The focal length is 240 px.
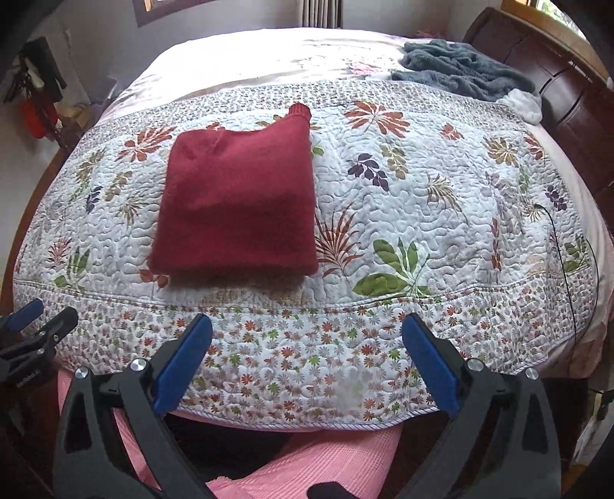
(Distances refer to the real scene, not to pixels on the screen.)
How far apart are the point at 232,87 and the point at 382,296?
730mm

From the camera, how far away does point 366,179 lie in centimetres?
35.7

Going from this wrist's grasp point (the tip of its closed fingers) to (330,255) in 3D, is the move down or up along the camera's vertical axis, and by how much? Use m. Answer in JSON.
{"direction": "up", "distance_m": 0.031}

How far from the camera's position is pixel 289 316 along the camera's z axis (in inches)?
11.71

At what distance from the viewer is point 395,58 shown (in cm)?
69.9

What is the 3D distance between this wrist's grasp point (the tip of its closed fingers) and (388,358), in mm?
174

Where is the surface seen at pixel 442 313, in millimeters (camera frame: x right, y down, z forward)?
(191, 88, 288)

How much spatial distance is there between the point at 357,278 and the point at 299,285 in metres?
0.08

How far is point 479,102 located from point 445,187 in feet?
1.81

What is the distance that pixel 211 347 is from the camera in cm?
26.1

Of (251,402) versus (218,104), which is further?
(218,104)

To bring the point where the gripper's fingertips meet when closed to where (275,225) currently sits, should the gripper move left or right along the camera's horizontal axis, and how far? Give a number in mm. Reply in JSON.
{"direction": "left", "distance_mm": 43}

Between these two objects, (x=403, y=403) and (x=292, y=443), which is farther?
(x=292, y=443)

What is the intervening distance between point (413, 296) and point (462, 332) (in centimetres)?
9.3

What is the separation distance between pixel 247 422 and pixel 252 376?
6.4 centimetres

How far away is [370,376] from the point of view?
0.24 meters

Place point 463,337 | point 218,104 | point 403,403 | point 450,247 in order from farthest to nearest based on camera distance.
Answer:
point 218,104 > point 450,247 > point 463,337 > point 403,403

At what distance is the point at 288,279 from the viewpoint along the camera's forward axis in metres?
0.33

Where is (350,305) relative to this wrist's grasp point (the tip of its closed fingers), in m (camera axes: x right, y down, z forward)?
(0.056, 0.034, 0.174)

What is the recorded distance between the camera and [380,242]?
1.026 feet

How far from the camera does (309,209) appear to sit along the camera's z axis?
1.020 feet

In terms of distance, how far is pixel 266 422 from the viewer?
22.6 cm

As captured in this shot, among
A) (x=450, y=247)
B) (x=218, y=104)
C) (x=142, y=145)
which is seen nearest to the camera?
(x=450, y=247)

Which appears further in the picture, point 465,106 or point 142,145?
point 465,106

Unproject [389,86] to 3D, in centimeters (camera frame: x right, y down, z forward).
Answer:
(24.3, -49.5, 54.7)

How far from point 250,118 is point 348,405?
590 millimetres

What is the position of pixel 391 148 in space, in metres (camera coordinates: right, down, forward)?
(0.167, -0.207, 0.419)
